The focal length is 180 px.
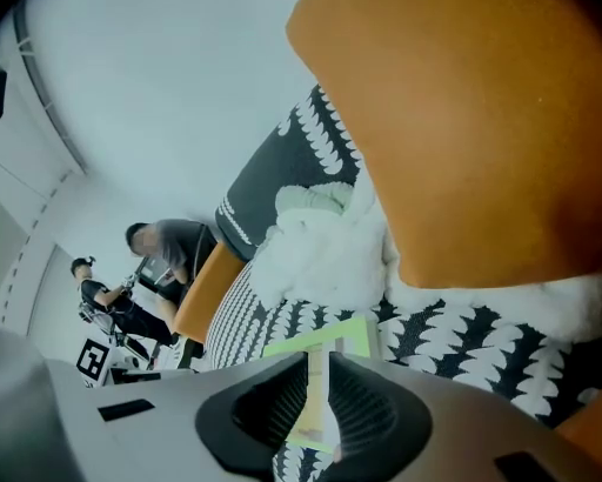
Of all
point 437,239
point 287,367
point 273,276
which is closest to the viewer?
point 287,367

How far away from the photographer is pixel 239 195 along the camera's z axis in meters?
0.653

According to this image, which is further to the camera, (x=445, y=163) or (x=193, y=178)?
(x=193, y=178)

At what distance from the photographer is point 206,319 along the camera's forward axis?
2.778 feet

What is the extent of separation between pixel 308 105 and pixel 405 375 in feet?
1.285

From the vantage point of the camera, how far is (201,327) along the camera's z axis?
827mm

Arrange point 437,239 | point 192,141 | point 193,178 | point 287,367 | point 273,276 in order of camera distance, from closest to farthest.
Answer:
point 287,367
point 437,239
point 273,276
point 192,141
point 193,178

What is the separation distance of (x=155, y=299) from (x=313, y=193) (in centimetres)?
140.5

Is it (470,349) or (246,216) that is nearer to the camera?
(470,349)

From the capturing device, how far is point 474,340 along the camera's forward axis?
112 millimetres

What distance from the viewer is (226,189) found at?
30.57 inches

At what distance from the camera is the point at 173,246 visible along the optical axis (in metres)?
1.000

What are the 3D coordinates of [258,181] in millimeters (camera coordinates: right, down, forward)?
(-129, -179, 530)

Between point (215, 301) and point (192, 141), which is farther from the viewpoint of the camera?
point (215, 301)

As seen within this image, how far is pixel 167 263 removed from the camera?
3.333 feet

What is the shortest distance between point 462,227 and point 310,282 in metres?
0.268

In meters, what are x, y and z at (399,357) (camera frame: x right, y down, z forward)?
(0.112, 0.132, 0.159)

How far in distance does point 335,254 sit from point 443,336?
19.9 centimetres

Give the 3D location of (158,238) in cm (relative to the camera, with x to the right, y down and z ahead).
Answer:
(-93.8, -4.5, 102.7)

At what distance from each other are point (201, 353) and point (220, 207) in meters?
0.919

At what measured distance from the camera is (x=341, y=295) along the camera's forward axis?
0.272 meters

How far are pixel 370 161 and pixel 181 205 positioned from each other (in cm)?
136.4

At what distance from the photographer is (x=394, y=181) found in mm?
145
